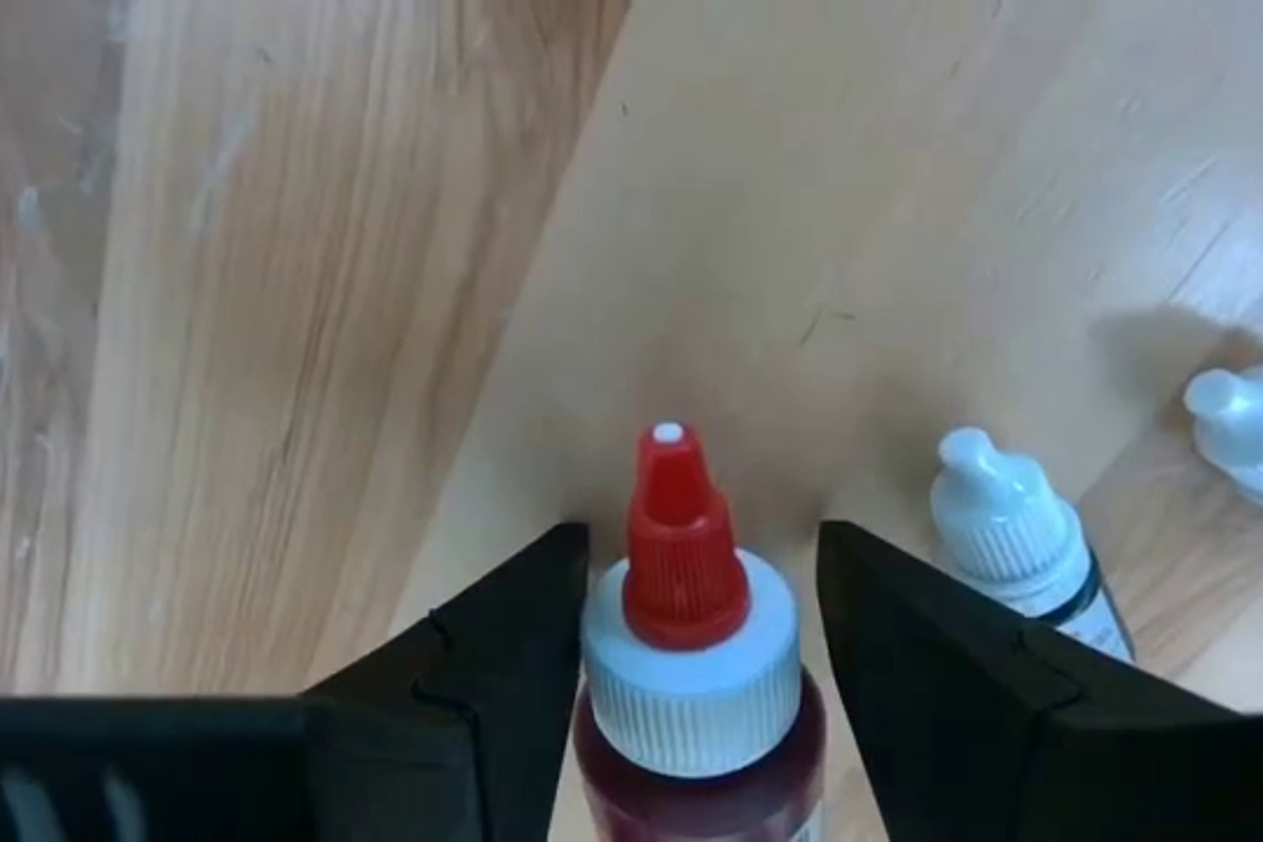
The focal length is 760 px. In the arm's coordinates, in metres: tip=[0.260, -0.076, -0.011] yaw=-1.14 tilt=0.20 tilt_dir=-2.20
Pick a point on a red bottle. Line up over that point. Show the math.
Red bottle: at (688, 679)
Going straight down, the gripper lands at: (706, 560)
Error right in the image ≈ -0.007 m
Error up in the image ≈ 0.002 m
Image right, in the arm's axes = (cos(yaw), sin(yaw)) = (cos(-1.14), sin(-1.14)) = (0.418, -0.909)
Image up, in the arm's axes = (-sin(yaw), cos(yaw)) = (0.909, 0.418)
Move = error right · image right + error up · image up = -0.007 · (0.418, -0.909) + 0.002 · (0.909, 0.418) = (-0.001, 0.007) m
Target = tip + move = (0.260, -0.076) + (-0.001, 0.007) = (0.259, -0.069) m
Length of the move = √((-0.001)² + 0.007²) = 0.007 m
Lined up to begin with (within 0.02 m)? 0.007 < 0.02, so yes
